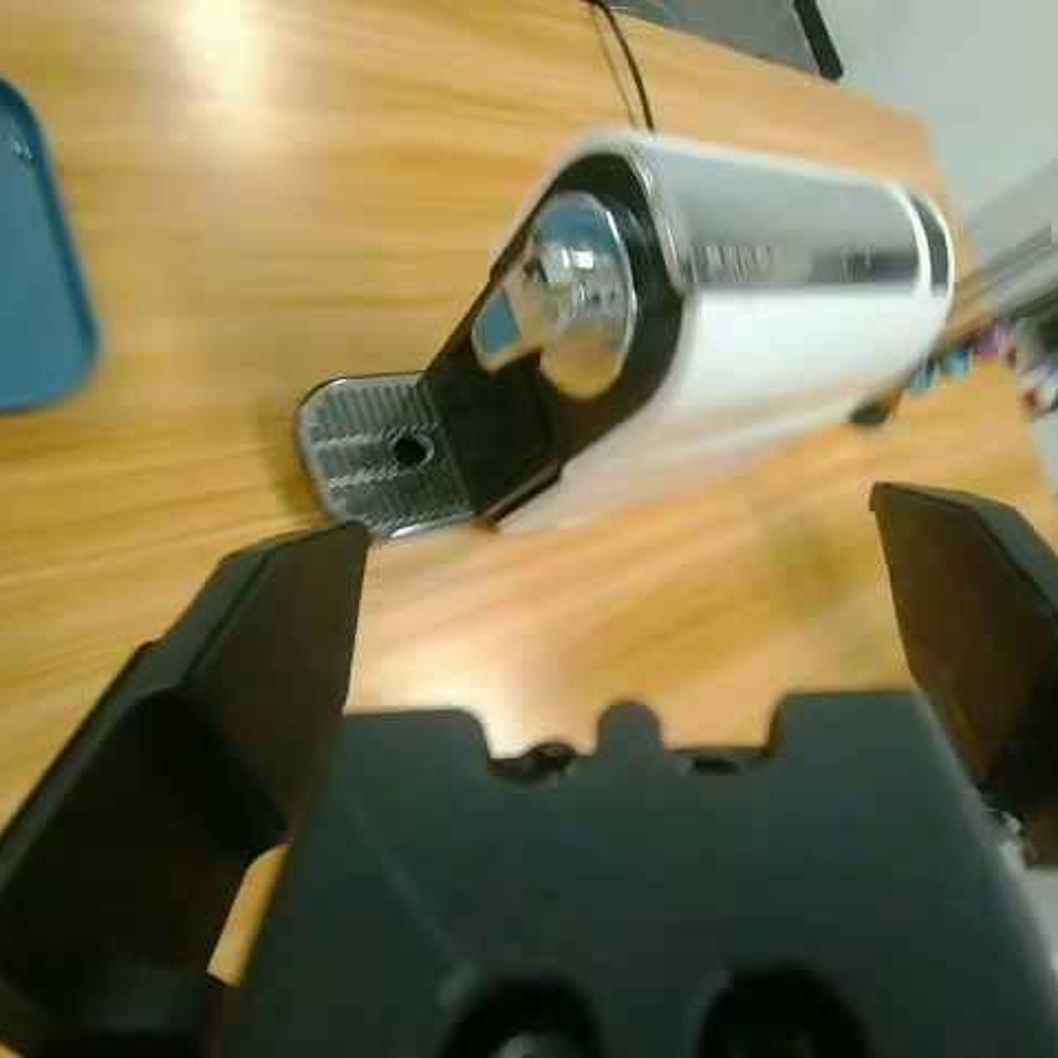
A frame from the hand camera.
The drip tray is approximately 73 mm in width.
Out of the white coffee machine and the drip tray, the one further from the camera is the drip tray.
